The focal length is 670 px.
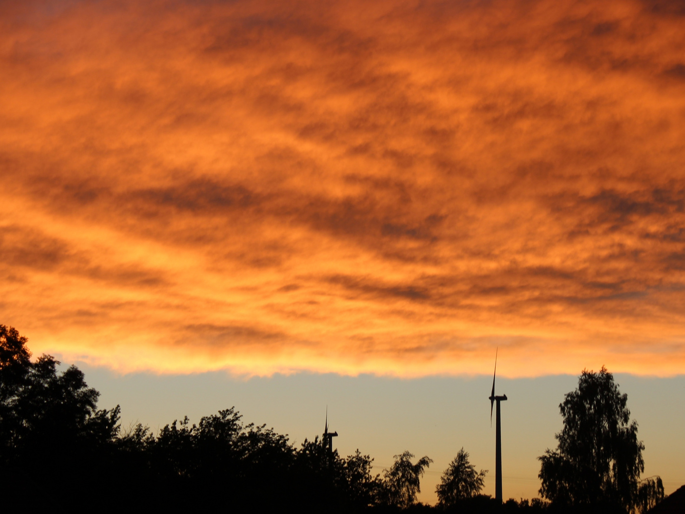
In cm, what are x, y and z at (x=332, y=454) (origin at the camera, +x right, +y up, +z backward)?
(-76, -1461, -4966)

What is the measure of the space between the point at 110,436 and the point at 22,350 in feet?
47.0

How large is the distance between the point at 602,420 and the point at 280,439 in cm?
3452

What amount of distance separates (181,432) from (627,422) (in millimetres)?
43786

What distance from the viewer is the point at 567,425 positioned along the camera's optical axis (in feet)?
222

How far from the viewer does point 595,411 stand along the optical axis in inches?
2635

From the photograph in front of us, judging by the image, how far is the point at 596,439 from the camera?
65990 millimetres

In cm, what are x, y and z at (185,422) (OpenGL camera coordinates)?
(-1232, -1301, -5264)

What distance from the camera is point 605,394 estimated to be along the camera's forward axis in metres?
67.5

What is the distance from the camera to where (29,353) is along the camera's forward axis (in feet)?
216

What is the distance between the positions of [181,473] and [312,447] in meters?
9.60

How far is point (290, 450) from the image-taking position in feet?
164

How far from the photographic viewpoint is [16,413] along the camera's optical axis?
64.1 m

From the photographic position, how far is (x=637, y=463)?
65301mm

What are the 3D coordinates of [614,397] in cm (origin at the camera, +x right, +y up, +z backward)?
(2738, -1406, -6730)

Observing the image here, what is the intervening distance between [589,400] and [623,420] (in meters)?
3.75

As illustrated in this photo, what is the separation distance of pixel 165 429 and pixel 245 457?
688 cm

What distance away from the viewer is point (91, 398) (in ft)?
221
